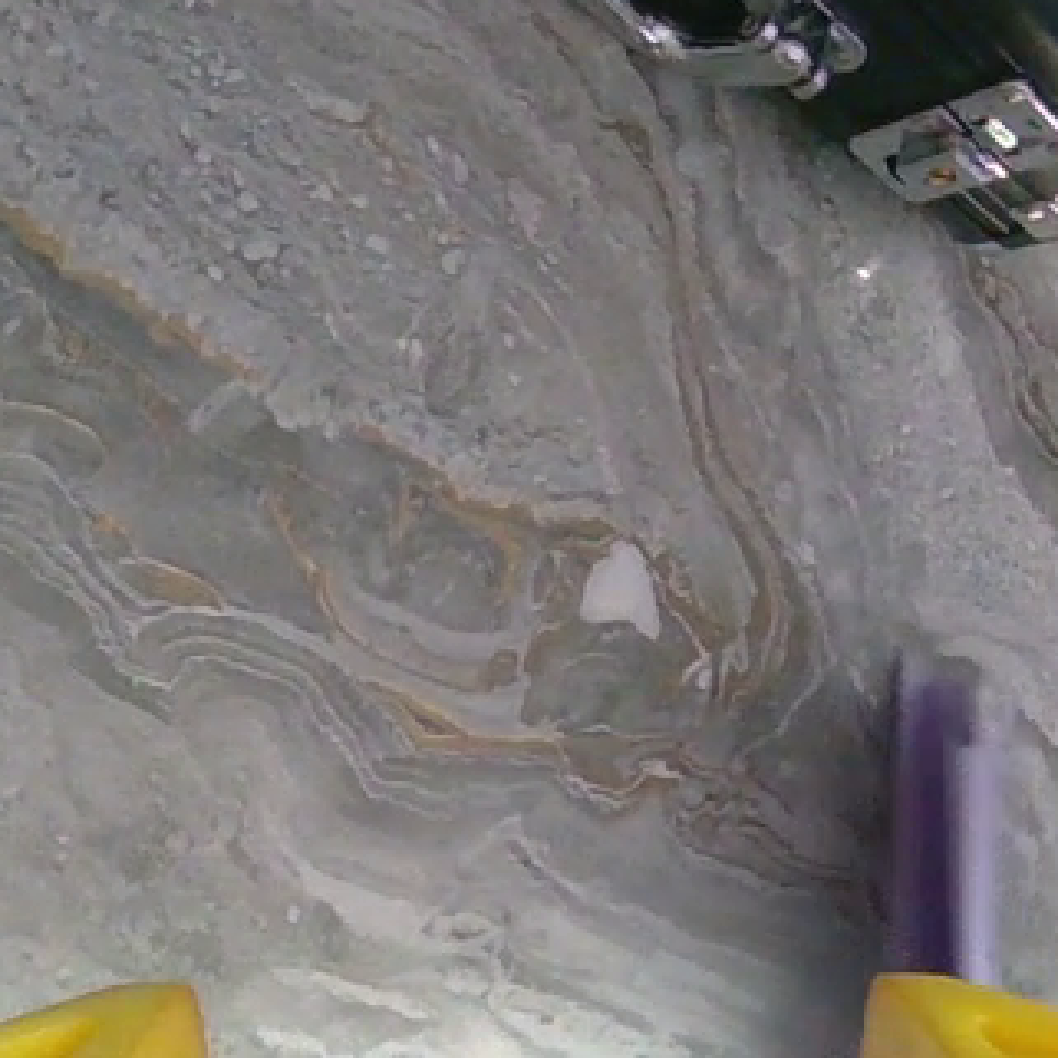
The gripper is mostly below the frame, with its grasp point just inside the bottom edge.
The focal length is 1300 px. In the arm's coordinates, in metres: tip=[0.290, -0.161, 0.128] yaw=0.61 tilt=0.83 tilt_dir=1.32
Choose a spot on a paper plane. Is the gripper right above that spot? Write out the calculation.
Paper plane: at (940, 822)
Spot straight below the gripper: (6, 851)
Offset right in the image ≈ 0.226 m
Offset up in the image ≈ -0.017 m (as if seen from straight overhead; perspective puts the point's pixel above the landing spot)
Image right, in the arm's axes = (cos(yaw), sin(yaw)) = (cos(0.61), sin(0.61)) = (0.820, 0.573)
Image up, in the arm's axes = (-sin(yaw), cos(yaw)) = (-0.573, 0.820)
Move = offset right × image right + offset up × image up = 0.226 × (0.820, 0.573) + (-0.017) × (-0.573, 0.820) = (0.195, 0.116) m
New position = tip + move = (0.290, -0.161) + (0.195, 0.116) = (0.485, -0.045) m
Distance to move = √(0.195² + 0.116²) = 0.227 m
Lined up (within 0.02 m)? 0.227 ≥ 0.02, so no
